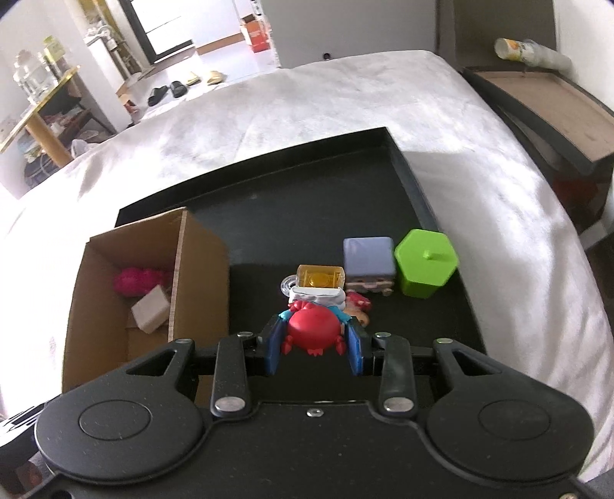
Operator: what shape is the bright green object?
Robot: It's hexagonal.
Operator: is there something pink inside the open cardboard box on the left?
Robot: Yes, there's a bumpy pink object in it.
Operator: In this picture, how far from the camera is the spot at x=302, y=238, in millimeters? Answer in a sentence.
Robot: The spot at x=302, y=238 appears at a camera distance of 330 mm.
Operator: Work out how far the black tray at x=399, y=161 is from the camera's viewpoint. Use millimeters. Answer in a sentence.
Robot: Seen from the camera, the black tray at x=399, y=161 lies at a depth of 335 mm.
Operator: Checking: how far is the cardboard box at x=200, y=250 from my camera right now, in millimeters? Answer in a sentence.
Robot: In camera coordinates, the cardboard box at x=200, y=250 has a depth of 242 mm.
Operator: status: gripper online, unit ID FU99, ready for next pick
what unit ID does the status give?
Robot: The unit ID is FU99.
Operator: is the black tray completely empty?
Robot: No, there are several objects in it.
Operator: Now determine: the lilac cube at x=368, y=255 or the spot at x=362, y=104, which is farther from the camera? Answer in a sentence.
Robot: Out of the lilac cube at x=368, y=255 and the spot at x=362, y=104, the one further from the camera is the spot at x=362, y=104.
